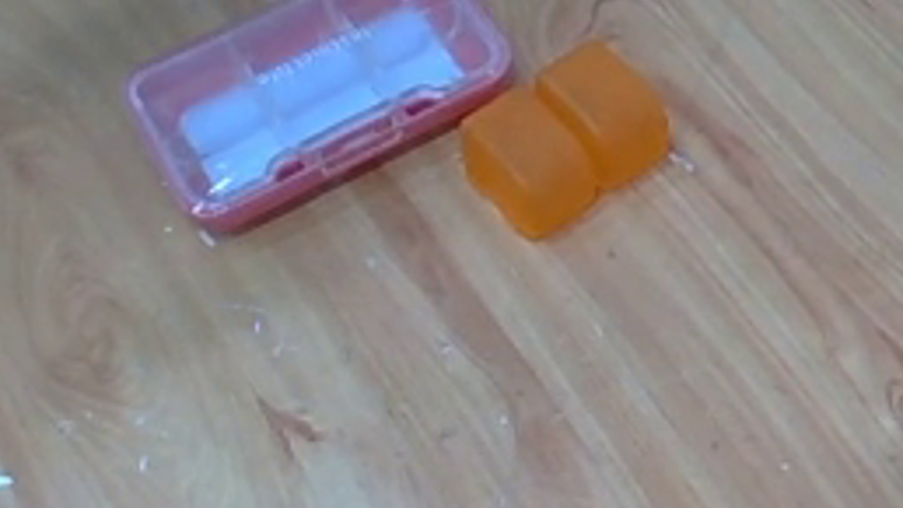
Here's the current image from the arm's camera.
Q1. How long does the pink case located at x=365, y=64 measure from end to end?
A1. 11.4cm

